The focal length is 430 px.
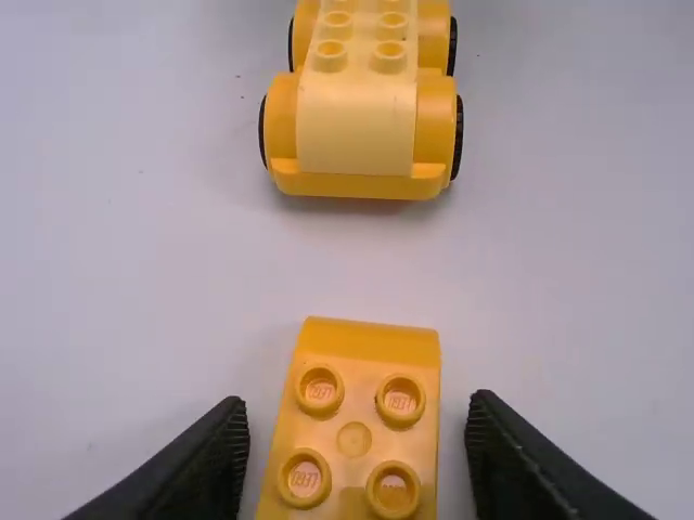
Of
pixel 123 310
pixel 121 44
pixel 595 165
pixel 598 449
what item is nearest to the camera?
pixel 598 449

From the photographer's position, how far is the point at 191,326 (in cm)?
11.7

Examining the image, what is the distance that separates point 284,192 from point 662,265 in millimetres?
115

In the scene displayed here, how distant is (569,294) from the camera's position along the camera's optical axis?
11.9 cm

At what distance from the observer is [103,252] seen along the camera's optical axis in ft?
0.431

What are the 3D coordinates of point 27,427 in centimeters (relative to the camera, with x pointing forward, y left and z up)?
(10.3, 8.1, -4.0)

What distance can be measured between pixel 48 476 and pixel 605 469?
12.7 centimetres

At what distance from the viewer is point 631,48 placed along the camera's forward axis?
0.186 m

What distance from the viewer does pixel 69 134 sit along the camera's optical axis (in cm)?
16.3

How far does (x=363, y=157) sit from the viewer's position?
0.115 metres

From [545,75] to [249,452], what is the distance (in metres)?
0.180

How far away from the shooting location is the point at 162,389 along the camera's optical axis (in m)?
0.107

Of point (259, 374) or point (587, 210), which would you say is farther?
point (587, 210)

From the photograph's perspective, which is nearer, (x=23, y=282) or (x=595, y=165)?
(x=23, y=282)

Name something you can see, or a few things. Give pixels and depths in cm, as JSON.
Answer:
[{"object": "small yellow block", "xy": [352, 439], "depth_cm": 7.9}]

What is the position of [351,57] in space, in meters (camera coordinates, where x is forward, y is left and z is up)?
(0.116, 0.001, 0.057)

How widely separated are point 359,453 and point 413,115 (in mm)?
83

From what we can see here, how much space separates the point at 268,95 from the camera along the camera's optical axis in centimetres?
12.3
